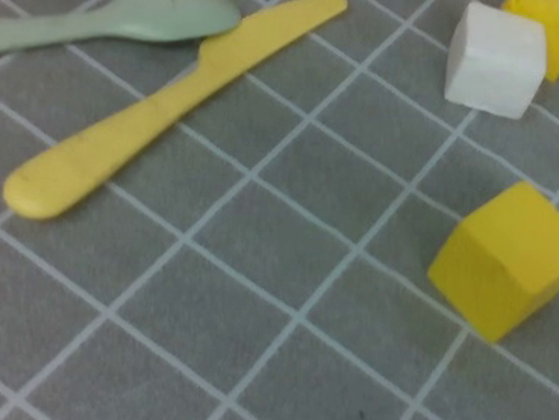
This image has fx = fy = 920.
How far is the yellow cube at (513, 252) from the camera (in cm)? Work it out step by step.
Physical size ≈ 4.9 cm
Edge pixels: (457, 309), (557, 209)
Size in pixels = √((557 - 457)² + (309 - 209)²) = 141 px
Distance = focal length · physical size / size in pixels = 920 · 4.9 / 141 = 32.0 cm
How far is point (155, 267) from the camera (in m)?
0.309
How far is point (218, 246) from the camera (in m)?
0.320
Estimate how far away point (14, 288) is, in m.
0.293
